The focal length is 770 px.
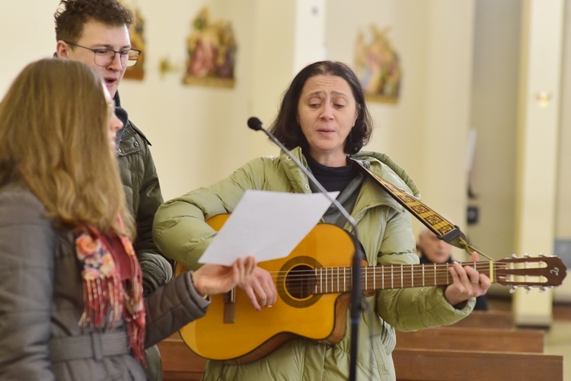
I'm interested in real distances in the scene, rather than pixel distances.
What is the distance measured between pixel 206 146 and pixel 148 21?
1775mm

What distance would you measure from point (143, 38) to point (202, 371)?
21.2 ft

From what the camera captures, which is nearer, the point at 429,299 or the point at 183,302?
the point at 183,302

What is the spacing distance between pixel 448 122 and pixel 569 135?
1.74 metres

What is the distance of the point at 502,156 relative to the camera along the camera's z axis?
12.0 m

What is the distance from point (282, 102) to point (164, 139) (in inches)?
267

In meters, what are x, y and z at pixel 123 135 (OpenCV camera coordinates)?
(-0.63, -0.22, 3.00)

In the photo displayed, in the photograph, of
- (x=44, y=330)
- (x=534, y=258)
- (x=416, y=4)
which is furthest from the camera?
(x=416, y=4)

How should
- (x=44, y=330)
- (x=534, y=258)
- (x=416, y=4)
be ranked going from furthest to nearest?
1. (x=416, y=4)
2. (x=534, y=258)
3. (x=44, y=330)

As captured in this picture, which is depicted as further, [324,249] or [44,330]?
[324,249]

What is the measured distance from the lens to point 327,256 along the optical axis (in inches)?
114

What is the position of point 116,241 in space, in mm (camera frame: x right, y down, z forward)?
(-477, 145, 2166)

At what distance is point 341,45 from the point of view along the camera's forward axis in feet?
37.0

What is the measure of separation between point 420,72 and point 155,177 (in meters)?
9.13

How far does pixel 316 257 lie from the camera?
2.90 meters

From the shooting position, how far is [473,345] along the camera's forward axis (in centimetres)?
506

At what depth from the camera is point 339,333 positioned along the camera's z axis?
2779 millimetres

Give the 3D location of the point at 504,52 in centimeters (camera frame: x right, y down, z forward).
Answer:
(342, -215, 1197)

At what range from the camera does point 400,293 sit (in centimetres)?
289

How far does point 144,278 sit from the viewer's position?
2.85 meters

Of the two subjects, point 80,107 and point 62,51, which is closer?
point 80,107

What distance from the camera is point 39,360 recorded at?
1.96m

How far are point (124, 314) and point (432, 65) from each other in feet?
32.6
